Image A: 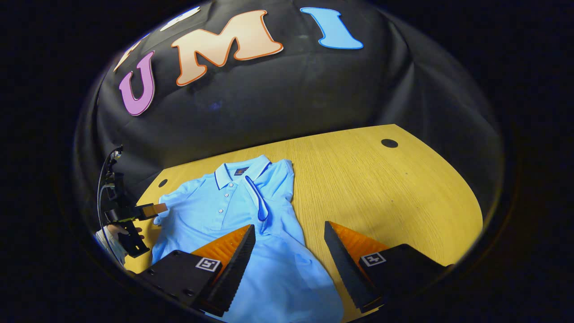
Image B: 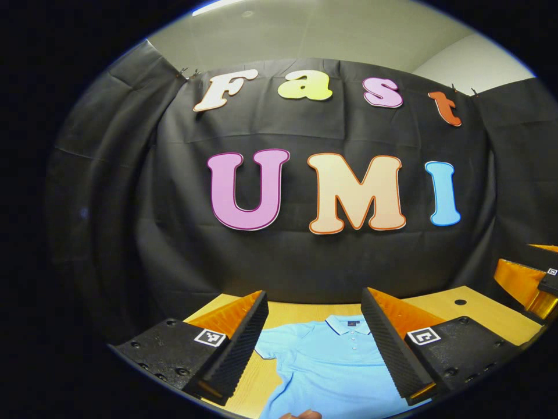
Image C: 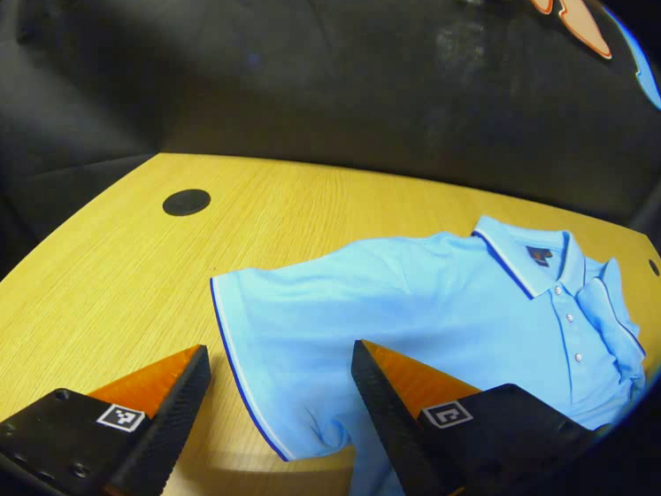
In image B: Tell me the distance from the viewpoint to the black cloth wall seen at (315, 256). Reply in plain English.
The scene depth at the black cloth wall seen at (315, 256) is 57.8 centimeters.
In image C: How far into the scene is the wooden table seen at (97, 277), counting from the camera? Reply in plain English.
Seen from the camera, the wooden table seen at (97, 277) lies at a depth of 16.2 centimeters.
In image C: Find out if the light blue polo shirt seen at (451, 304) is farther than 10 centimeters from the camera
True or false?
True.
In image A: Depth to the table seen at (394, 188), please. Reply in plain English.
Along the camera's viewing axis, the table seen at (394, 188) is 23.6 centimeters out.
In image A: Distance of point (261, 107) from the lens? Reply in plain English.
Point (261, 107) lies at roughly 40.8 centimeters from the camera.
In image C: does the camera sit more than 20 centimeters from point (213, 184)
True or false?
True.
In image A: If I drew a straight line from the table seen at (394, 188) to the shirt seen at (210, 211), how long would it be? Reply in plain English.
Straight-line distance, the table seen at (394, 188) to the shirt seen at (210, 211): 41.0 centimeters.
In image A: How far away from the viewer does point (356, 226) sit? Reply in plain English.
The picture puts point (356, 226) at a depth of 19.9 centimeters.
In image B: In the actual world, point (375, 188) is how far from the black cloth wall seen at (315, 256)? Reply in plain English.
The distance from point (375, 188) to the black cloth wall seen at (315, 256) is 32.0 centimeters.
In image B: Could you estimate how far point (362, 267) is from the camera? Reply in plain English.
Point (362, 267) lies at roughly 54.6 centimeters from the camera.
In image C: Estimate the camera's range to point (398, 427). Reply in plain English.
The range from the camera to point (398, 427) is 7.9 centimeters.
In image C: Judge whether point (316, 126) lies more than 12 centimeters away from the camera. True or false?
True.
